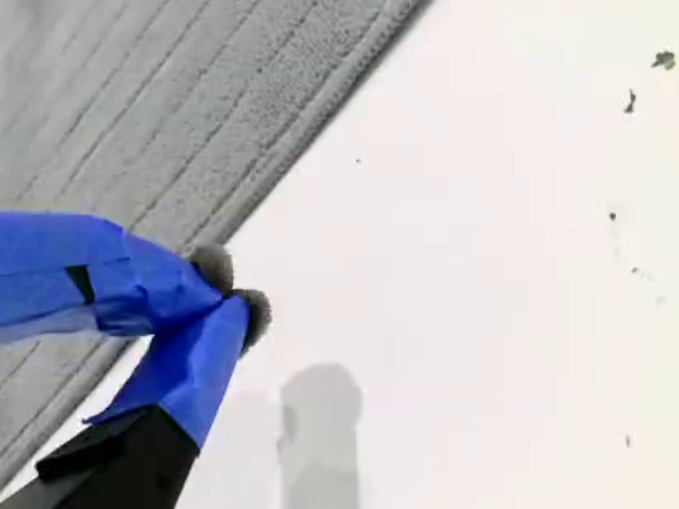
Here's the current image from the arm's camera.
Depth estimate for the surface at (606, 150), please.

13.6 centimeters

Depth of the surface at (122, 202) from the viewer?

22.7 centimeters

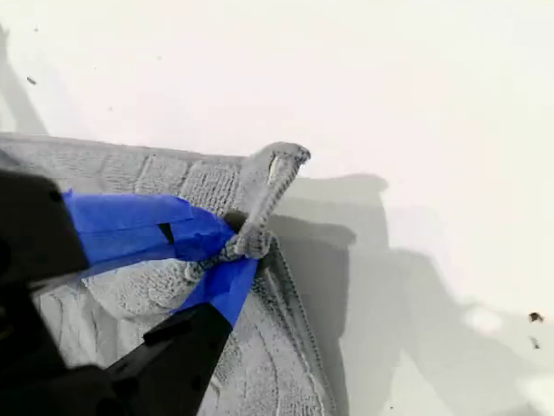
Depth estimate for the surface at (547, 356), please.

13.2 centimeters

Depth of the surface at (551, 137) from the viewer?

12.7 centimeters

